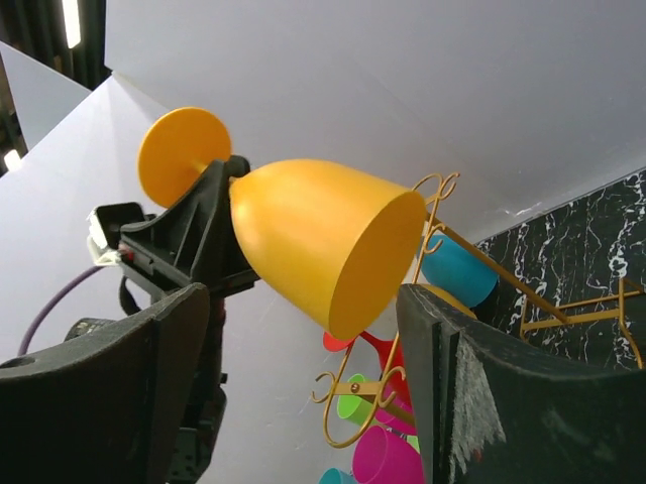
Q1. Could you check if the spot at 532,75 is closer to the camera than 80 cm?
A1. yes

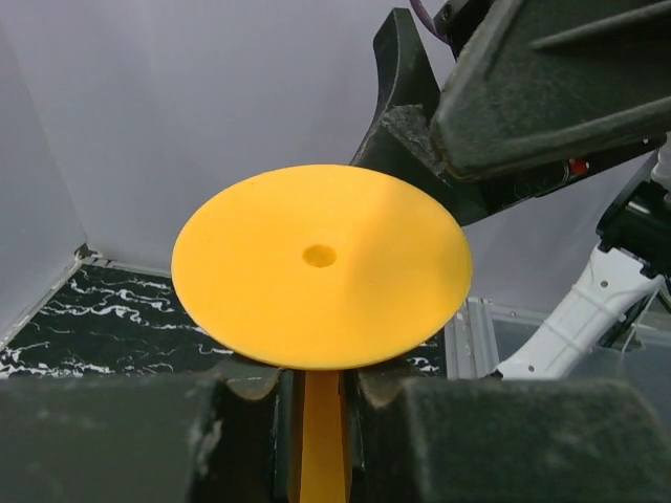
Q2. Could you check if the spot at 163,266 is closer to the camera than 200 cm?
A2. yes

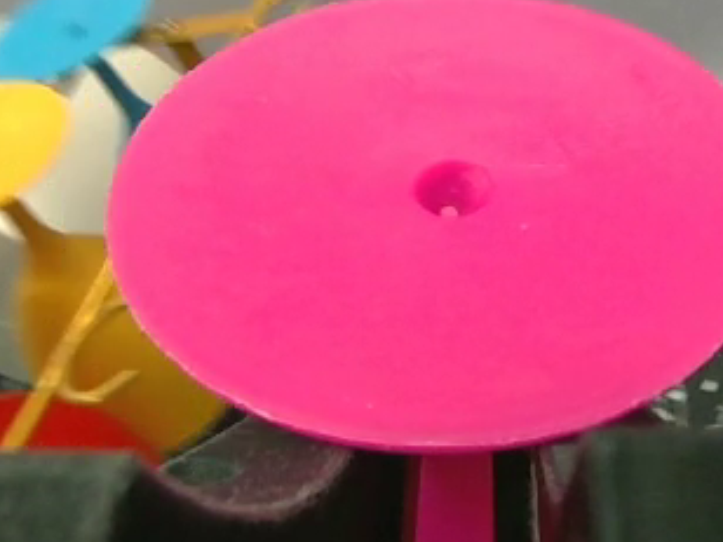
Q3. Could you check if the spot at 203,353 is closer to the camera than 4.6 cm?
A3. no

